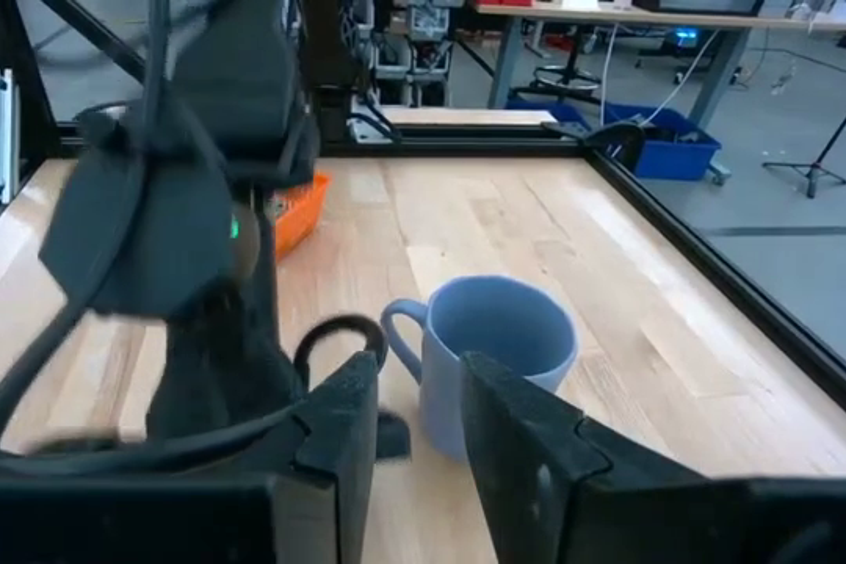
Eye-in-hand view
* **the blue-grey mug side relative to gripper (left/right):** Right.
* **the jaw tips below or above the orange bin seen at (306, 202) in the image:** Below.
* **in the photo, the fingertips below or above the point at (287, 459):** Above.
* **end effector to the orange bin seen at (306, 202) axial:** 38.3 cm.
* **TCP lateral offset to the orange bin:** Left 6.8 cm.
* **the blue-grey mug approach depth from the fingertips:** 21.1 cm.
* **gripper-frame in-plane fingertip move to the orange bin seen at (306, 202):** Left 6.8 cm / down 4.0 cm.
